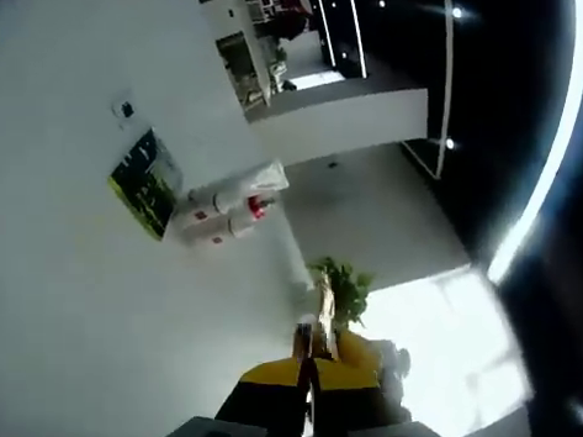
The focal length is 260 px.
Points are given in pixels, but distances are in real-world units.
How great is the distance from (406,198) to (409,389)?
224.3 cm

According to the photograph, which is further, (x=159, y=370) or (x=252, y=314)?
(x=252, y=314)

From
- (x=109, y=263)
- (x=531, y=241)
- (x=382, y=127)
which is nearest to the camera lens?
(x=109, y=263)

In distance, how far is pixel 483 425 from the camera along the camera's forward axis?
1.32 m

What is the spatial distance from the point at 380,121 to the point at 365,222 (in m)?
1.20

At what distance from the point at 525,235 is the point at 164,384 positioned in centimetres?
234.5

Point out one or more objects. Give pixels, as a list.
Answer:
- white wall [56, 227]

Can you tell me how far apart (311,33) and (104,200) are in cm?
668.7

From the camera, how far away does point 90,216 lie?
0.22m

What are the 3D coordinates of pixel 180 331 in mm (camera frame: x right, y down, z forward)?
(-158, 153, 317)

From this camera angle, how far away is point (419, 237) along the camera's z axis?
2710 millimetres

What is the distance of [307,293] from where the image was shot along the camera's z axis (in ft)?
3.82

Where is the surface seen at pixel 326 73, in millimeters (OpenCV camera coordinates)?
(801, -3699, 5862)

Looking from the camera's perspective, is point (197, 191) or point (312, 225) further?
point (312, 225)

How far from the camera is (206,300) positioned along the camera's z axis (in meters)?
0.42

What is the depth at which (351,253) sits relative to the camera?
9.131ft

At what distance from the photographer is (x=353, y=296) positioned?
1.13 meters

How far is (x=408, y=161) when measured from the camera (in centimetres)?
347.9
